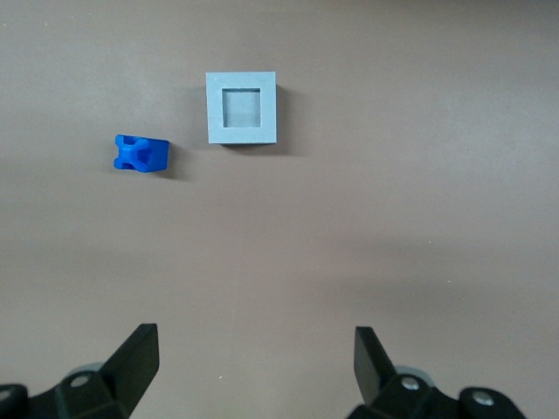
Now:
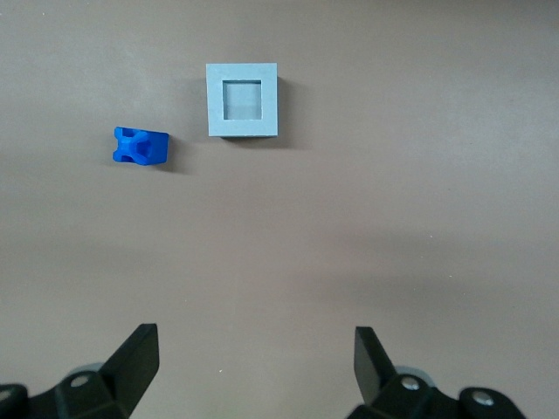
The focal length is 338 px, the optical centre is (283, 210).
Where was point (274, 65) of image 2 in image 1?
[273, 73]
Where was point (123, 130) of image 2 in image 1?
[124, 138]
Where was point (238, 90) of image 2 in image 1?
[238, 98]
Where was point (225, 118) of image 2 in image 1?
[225, 125]
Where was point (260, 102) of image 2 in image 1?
[259, 110]
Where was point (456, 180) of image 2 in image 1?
[453, 186]
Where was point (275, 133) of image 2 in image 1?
[274, 140]
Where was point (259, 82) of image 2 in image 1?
[258, 90]
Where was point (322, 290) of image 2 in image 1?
[321, 295]
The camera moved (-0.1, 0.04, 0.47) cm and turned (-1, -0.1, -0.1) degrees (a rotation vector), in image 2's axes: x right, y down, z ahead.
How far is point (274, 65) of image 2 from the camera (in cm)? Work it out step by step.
In image 1: (273, 73)
Lens distortion: small
With the camera's turn undone = (273, 73) rotated by (1, 0.1, 0.1) degrees = (274, 66)
Shift in y = 66 − 65 = 1 px, too small to triangulate
Estimated depth ≈ 42.6 cm
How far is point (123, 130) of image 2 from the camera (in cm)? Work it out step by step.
In image 1: (124, 138)
Lens distortion: small
With the camera's turn undone = (124, 138) rotated by (1, 0.1, 0.1) degrees = (124, 132)
Shift in y = 132 − 130 = 2 px, too small to triangulate
Estimated depth ≈ 44.0 cm
